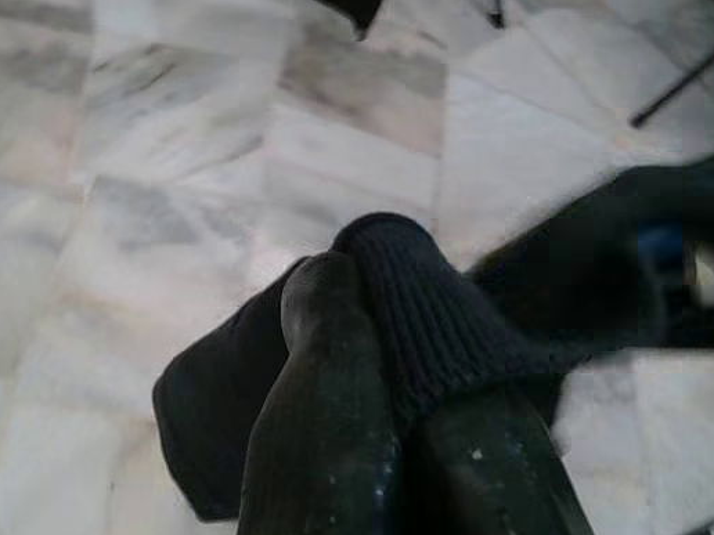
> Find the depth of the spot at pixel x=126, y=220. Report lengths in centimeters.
It's about 83.3 cm away.
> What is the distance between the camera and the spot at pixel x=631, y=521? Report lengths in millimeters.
The depth is 769 mm.
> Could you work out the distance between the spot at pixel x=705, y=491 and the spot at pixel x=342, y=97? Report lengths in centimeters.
My estimate is 83.4 cm.
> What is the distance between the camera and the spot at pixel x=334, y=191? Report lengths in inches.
Roughly 36.0 in from the viewpoint.
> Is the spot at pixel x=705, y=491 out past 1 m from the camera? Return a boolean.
False
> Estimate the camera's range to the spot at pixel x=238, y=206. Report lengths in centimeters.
Close to 87.3 cm.
